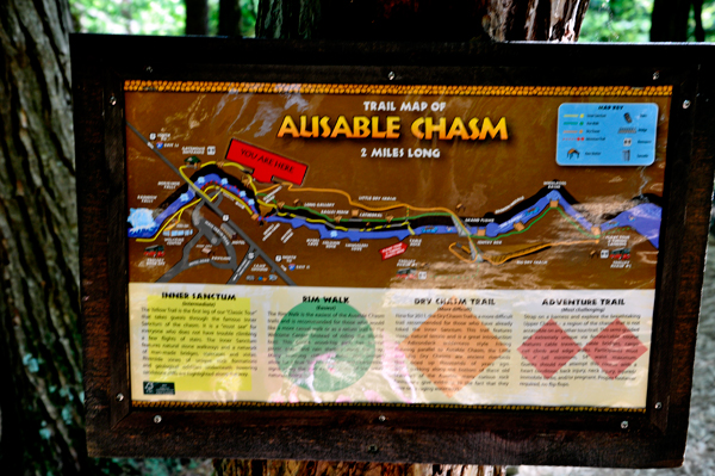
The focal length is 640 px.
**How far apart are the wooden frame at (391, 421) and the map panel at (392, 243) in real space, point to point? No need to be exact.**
308 mm

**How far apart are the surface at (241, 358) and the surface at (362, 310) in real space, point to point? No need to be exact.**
222 mm

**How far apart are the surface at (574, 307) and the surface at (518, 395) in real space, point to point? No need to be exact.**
178 mm

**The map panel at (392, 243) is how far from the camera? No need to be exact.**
1049 mm

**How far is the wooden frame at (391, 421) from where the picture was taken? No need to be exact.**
1094 mm

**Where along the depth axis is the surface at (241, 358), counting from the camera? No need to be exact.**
1082 mm

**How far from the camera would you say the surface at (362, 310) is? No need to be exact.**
1070 mm

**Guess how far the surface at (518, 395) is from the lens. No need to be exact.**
1089 mm

